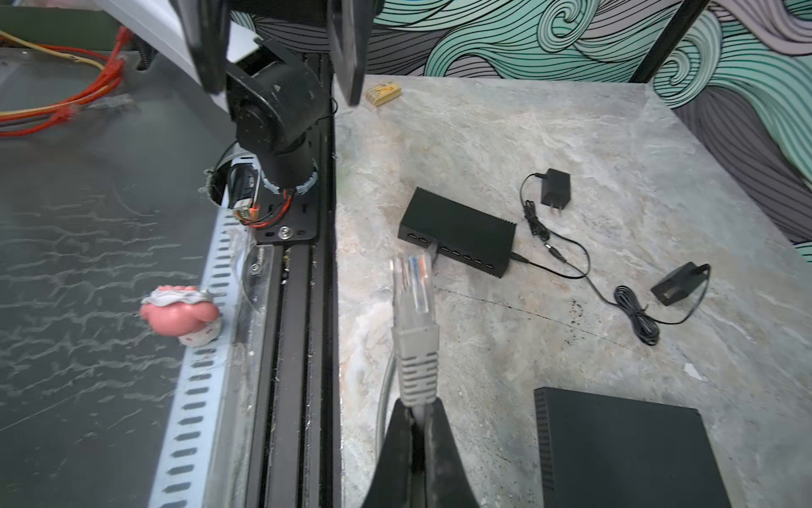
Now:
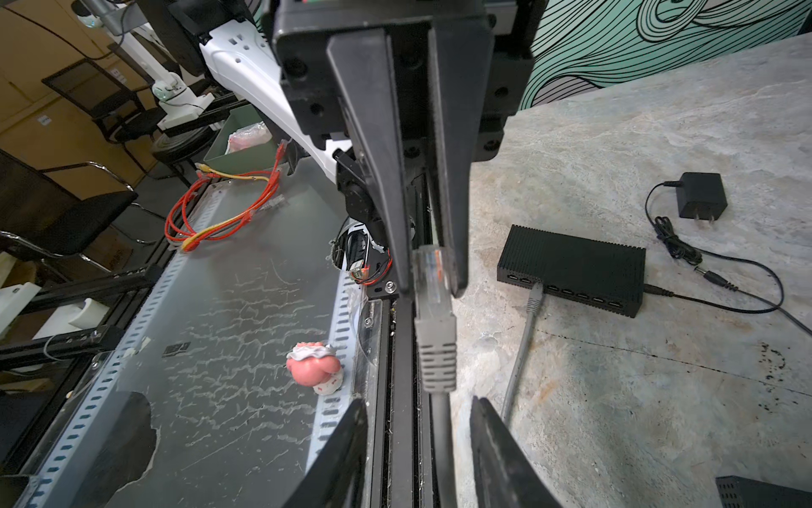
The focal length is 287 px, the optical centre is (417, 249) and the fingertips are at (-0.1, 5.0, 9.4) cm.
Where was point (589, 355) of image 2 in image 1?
[465, 306]
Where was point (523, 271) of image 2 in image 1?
[422, 231]
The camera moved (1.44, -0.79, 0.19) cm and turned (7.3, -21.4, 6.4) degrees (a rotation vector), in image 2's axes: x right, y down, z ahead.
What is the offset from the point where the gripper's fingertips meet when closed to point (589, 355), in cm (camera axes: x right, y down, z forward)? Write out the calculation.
Match in image 1: (465, 306)
Lens distortion: small
With the camera's turn undone = (465, 306) rotated by (-7.3, 21.4, -6.4) degrees = (603, 344)
Shift in x = 603 - 589 = 14 px
Pixels from centre = 603 - 417 = 186 px
Depth = (focal length * move right - pixels from centre * move ahead) / shift = (287 * 1.44 - 186 * 0.19) / 14 = (413.28 - 35.34) / 14 = 377.94 / 14 = 27.0 cm
Right of the camera: about 16.1 cm
Down from the camera: about 9.4 cm
From the fingertips = (right, down, depth) - fingertips = (16.1, 9.4, 27.0) - (-0.1, 5.0, 9.4) = (16.2, 4.4, 17.6) cm
Would closing now pinch that exact spot? no
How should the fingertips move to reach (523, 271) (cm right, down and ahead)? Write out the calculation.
Match in image 1: (422, 231)
Lens distortion: small
With the camera's turn undone = (422, 231) rotated by (-7.3, 21.4, -6.4) degrees = (535, 261)
Shift in x = 535 - 523 = 12 px
Pixels from centre = 535 - 417 = 118 px
Depth = (focal length * move right - pixels from centre * move ahead) / shift = (287 * 1.44 - 118 * 0.19) / 12 = (413.28 - 22.42) / 12 = 390.86 / 12 = 32.6 cm
Right of the camera = (x - centre x) * depth / focal length = (523 - 417) * 32.6 / 287 = 12.0 cm
Down from the camera = (y - centre y) * depth / focal length = (271 - 249) * 32.6 / 287 = 2.5 cm
From the fingertips = (right, down, depth) - fingertips = (12.0, 2.5, 32.6) - (-0.1, 5.0, 9.4) = (12.1, -2.5, 23.2) cm
Would closing now pinch that exact spot? no
